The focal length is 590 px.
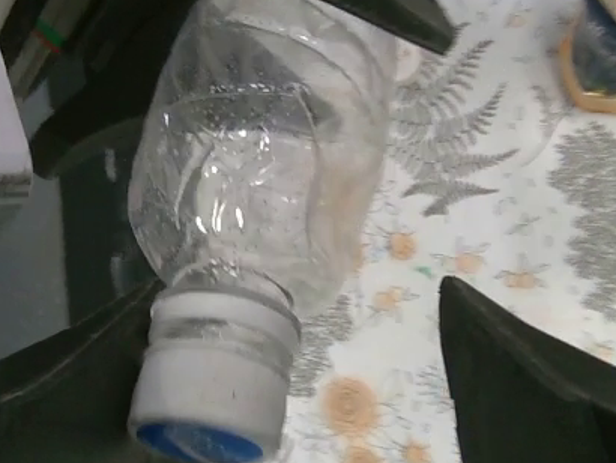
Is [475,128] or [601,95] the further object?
[475,128]

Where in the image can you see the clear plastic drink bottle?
(259,164)

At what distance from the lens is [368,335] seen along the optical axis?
0.40 metres

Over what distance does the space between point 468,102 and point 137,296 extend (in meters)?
0.30

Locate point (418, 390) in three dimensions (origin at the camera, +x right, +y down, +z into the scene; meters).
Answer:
(0.073, 0.104, 0.391)

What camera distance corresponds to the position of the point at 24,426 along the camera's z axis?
73 mm

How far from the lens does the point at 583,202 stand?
0.35 meters

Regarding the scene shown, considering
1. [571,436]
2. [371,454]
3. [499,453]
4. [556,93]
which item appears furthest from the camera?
[371,454]

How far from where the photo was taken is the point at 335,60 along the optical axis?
146mm

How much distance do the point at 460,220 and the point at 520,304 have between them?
0.211ft

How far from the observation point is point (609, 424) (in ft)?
0.21

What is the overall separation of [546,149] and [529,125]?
1.8 cm

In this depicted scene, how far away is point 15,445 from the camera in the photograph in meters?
0.07

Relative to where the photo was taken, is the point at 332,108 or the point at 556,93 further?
the point at 556,93

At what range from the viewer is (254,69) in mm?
135

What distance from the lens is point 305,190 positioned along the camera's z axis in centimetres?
12.5

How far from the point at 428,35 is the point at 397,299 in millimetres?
236

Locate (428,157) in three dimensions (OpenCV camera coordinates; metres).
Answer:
(0.080, -0.049, 0.387)

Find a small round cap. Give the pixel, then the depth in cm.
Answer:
(206, 412), 10.5 cm
